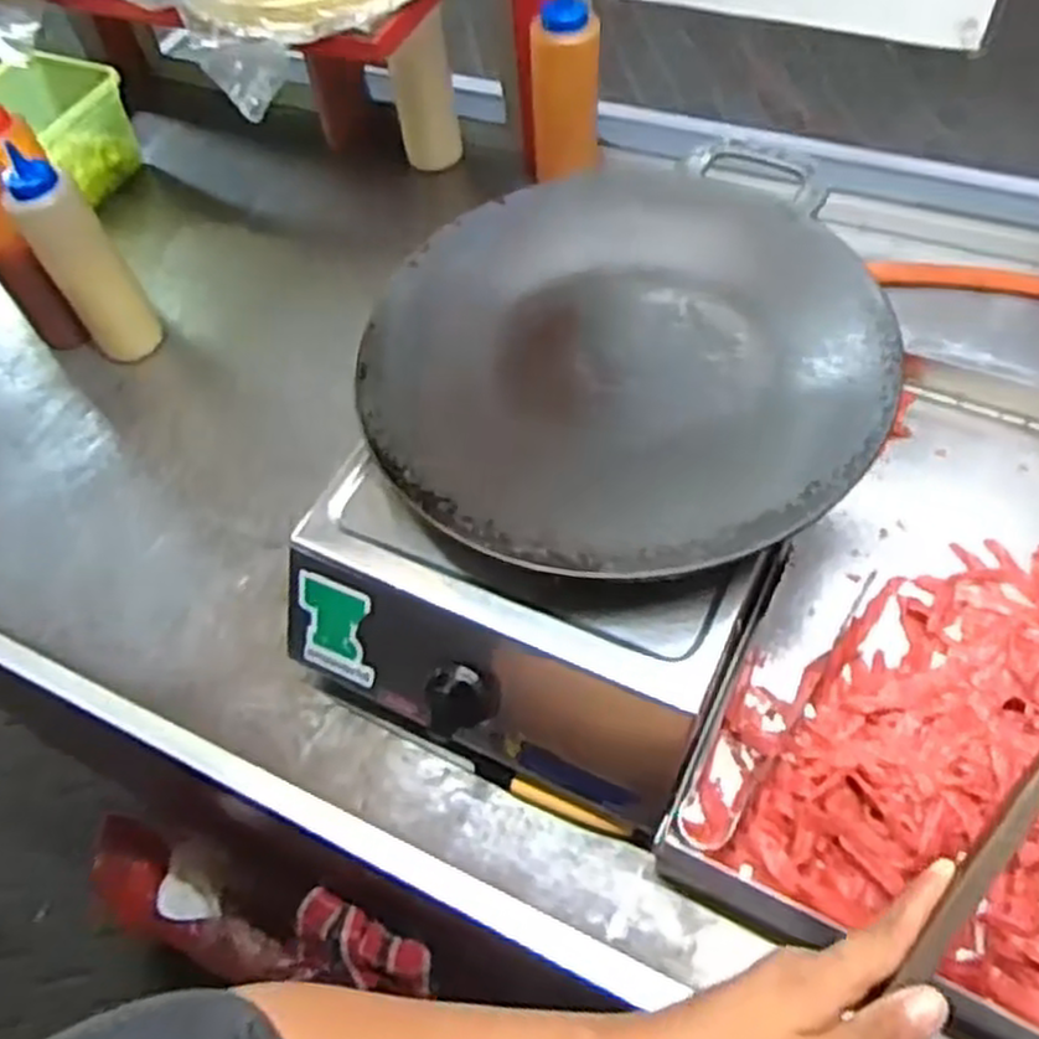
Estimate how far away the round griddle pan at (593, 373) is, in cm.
58.3
